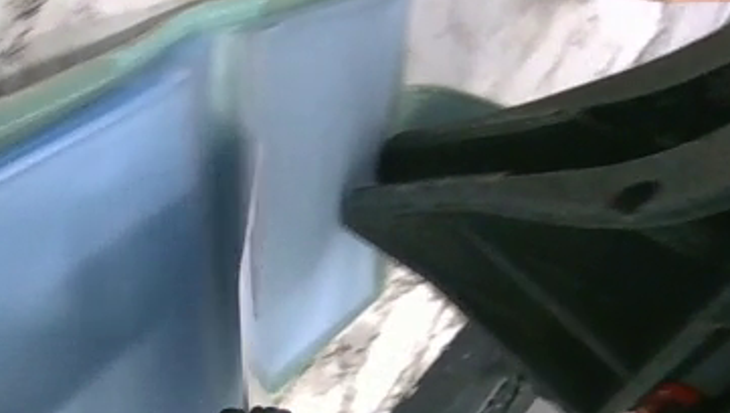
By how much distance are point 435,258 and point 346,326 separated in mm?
45

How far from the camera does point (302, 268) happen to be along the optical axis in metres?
0.215

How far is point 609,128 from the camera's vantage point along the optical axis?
0.666ft

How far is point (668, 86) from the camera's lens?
7.57 inches

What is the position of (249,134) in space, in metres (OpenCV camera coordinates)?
(-0.024, -0.014, 0.179)

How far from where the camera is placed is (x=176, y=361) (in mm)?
177

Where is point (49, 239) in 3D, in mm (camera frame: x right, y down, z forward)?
(-49, 5, 133)

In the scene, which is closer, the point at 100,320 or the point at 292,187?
the point at 100,320

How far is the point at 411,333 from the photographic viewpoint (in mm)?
311

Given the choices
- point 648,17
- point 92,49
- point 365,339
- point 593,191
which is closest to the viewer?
point 92,49

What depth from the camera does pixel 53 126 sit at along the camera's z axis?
0.130m

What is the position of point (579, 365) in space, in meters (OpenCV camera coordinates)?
(0.050, 0.037, 0.206)

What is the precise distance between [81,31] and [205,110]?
0.093ft

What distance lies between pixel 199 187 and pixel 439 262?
7.2 centimetres

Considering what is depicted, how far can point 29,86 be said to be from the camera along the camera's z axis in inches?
5.35

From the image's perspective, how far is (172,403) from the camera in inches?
7.10

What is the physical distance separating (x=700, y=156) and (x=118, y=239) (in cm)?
10.3

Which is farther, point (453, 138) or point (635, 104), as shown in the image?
point (453, 138)

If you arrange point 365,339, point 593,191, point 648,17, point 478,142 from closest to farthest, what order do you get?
1. point 593,191
2. point 478,142
3. point 365,339
4. point 648,17

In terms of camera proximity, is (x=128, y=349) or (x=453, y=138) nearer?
(x=128, y=349)

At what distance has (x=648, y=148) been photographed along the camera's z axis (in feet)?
0.660

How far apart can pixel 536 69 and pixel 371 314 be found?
4.49 inches

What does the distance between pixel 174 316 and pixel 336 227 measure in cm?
6.4
